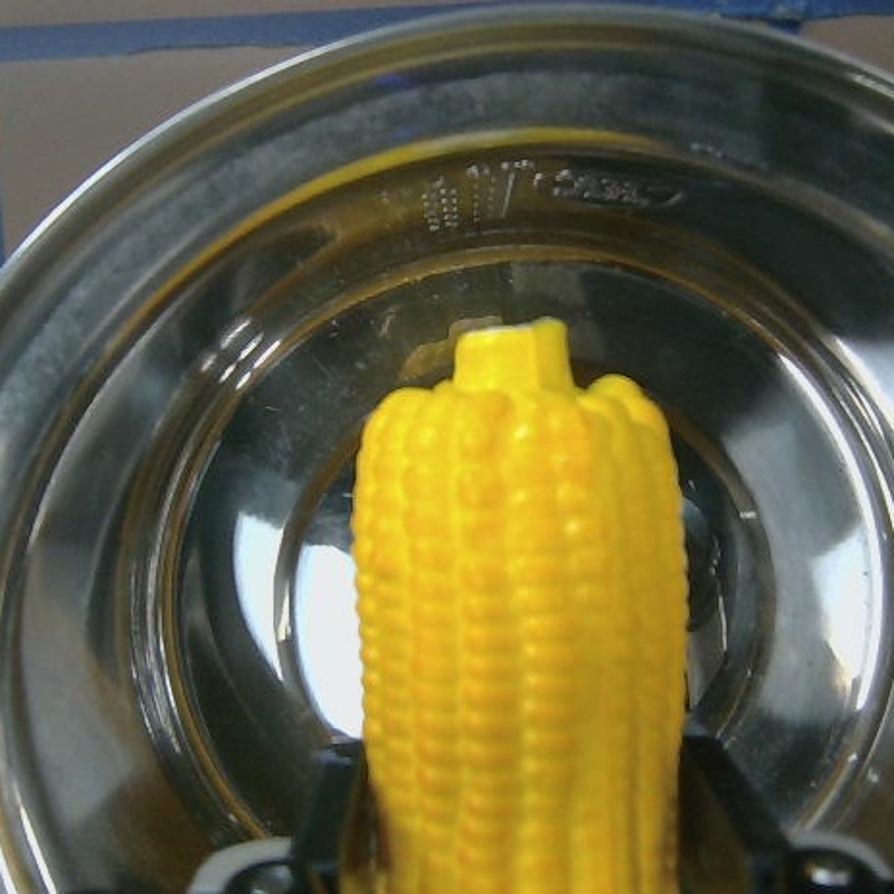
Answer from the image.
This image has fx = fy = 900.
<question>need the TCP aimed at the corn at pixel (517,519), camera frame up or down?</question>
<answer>up</answer>
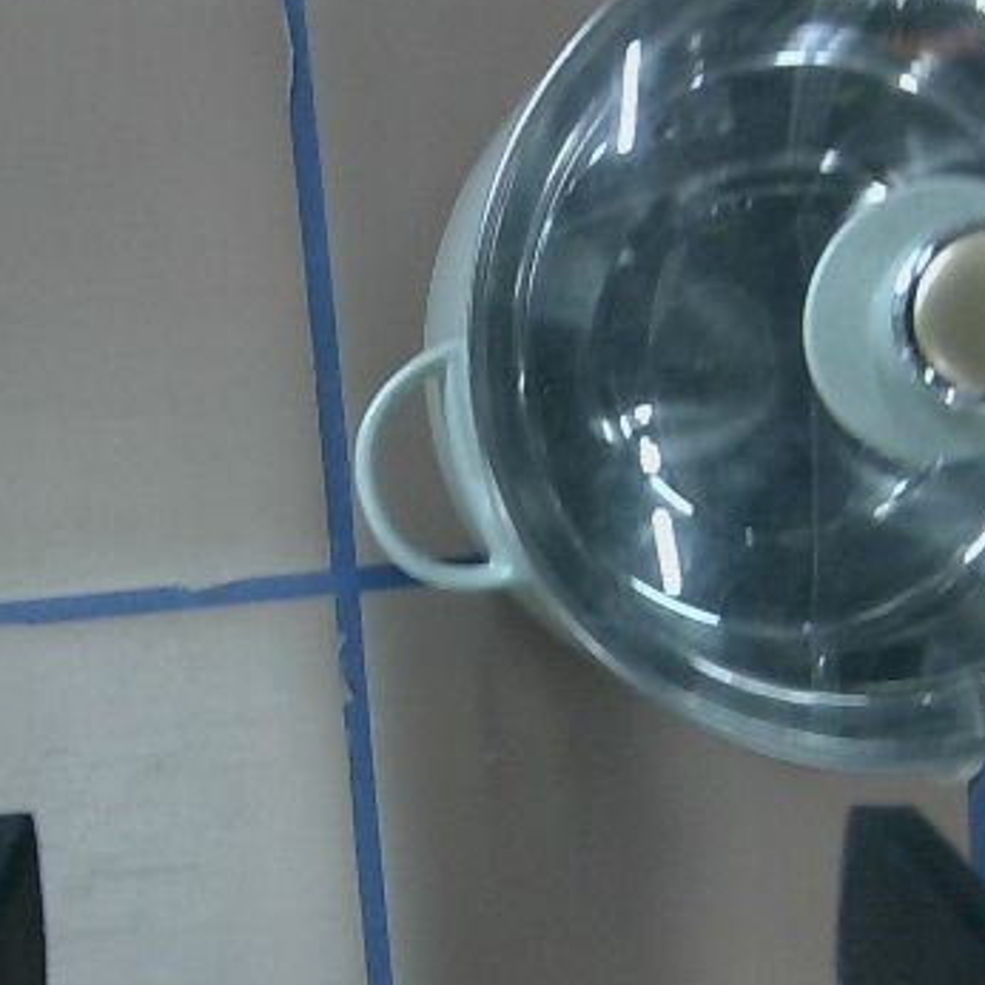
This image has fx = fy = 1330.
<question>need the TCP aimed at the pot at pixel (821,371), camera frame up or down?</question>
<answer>up</answer>
